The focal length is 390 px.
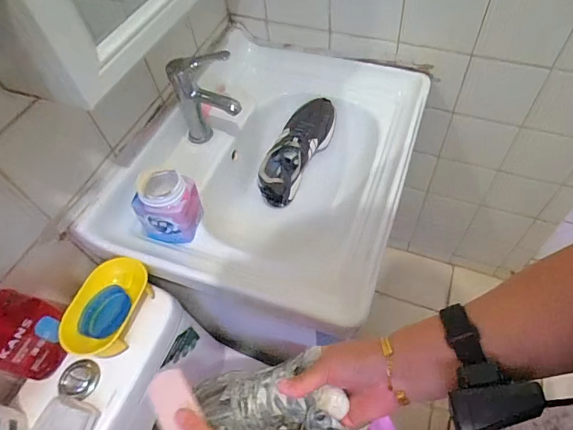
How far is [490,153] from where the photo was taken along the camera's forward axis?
39.03 inches

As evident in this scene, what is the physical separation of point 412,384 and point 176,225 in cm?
45.7

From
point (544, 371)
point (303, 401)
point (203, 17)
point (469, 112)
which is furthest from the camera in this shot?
point (203, 17)

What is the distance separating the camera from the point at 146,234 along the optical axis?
72.2 centimetres

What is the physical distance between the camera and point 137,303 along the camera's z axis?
642mm

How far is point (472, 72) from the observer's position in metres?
0.803

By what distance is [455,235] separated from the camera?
1.336 metres

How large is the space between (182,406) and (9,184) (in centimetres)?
39.2

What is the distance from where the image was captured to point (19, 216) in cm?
58.8

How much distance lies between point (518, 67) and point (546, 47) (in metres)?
0.057

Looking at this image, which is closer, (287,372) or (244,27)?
(287,372)

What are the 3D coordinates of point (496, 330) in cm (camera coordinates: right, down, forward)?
(17.9, 9.8, 32.7)

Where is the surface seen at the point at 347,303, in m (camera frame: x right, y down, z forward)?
(0.093, 0.131, 0.587)

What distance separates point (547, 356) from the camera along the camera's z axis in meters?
0.314

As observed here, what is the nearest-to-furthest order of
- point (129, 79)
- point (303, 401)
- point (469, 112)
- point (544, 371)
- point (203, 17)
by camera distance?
point (544, 371), point (303, 401), point (129, 79), point (469, 112), point (203, 17)

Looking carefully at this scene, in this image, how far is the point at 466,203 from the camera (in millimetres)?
1162

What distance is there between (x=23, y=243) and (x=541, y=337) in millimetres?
666

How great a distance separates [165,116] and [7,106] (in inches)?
13.92

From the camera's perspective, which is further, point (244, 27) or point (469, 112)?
point (244, 27)

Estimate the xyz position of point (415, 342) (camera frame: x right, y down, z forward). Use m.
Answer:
(0.120, 0.118, 0.362)

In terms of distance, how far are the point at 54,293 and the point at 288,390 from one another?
478 mm

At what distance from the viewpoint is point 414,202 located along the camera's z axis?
126.5 cm

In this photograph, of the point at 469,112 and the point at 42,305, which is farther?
the point at 469,112
